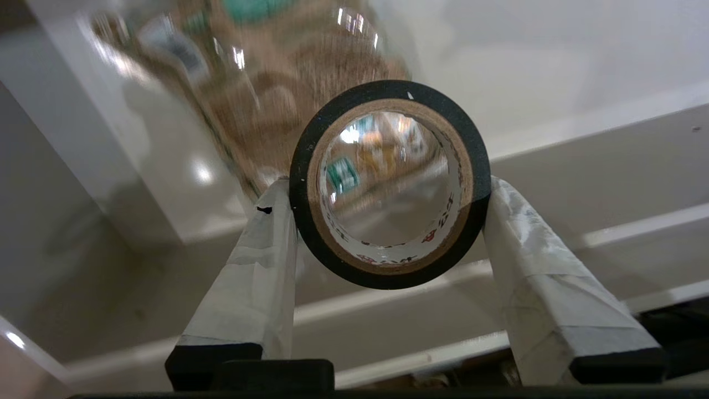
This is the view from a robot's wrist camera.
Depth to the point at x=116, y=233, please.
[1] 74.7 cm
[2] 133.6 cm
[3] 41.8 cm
3
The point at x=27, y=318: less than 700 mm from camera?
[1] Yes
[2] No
1
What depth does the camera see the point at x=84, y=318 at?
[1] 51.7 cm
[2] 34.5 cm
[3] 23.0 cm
2
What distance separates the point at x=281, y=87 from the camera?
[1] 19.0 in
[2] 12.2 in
2
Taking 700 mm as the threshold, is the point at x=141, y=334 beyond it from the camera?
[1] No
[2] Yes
1
